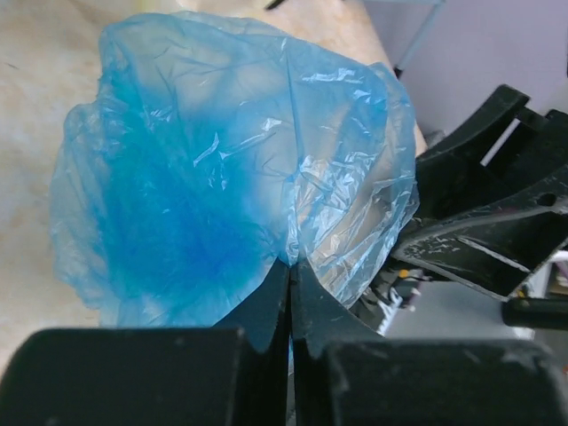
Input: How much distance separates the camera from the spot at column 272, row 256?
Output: 5.3 inches.
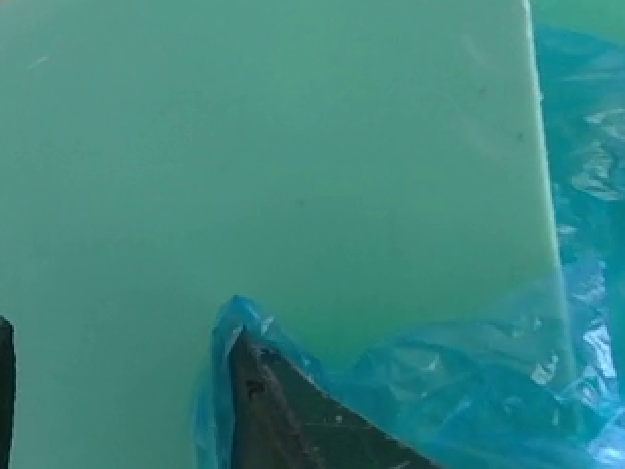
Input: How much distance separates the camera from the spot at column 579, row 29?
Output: 11.8 inches.
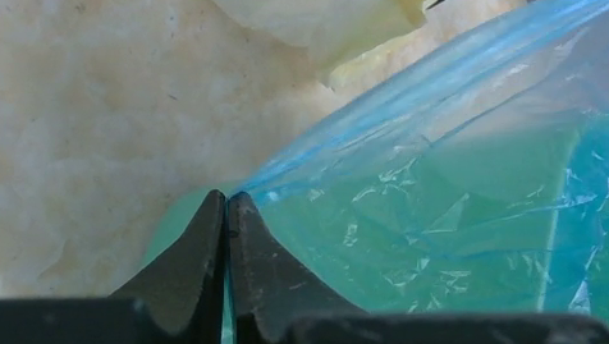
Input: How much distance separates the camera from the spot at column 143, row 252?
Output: 13.8 inches.
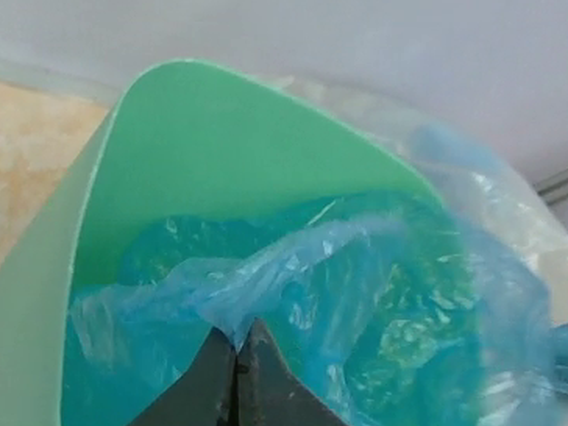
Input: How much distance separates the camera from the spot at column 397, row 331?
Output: 12.9 inches.
